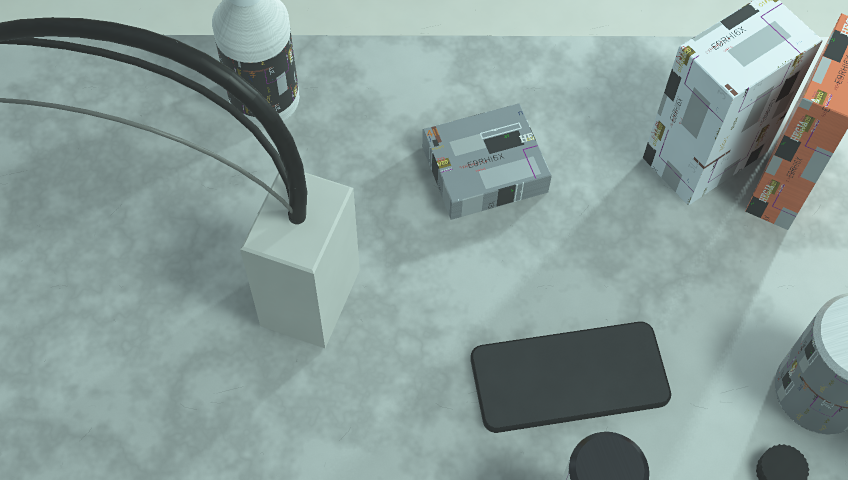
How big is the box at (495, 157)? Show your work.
Physical size ≈ 9.3 cm
Edges: (433, 175), (537, 146)
Apparent size = √((537 - 433)² + (175 - 146)²) = 108 px
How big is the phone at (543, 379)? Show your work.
Physical size ≈ 15.1 cm
Edges: (476, 390), (662, 362)
Apparent size = √((662 - 476)² + (390 - 362)²) = 188 px
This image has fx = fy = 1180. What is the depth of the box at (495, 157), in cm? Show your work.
Depth = focal length · physical size / apparent size = 1180 · 9.3 / 108 = 101.6 cm
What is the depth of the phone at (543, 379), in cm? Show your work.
Depth = focal length · physical size / apparent size = 1180 · 15.1 / 188 = 94.8 cm
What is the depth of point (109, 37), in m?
0.740
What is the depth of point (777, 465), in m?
0.896
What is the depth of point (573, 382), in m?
0.935
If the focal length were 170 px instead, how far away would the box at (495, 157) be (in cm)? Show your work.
Depth = focal length · physical size / apparent size = 170 · 9.3 / 108 = 14.6 cm
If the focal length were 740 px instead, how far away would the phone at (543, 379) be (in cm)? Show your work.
Depth = focal length · physical size / apparent size = 740 · 15.1 / 188 = 59.4 cm
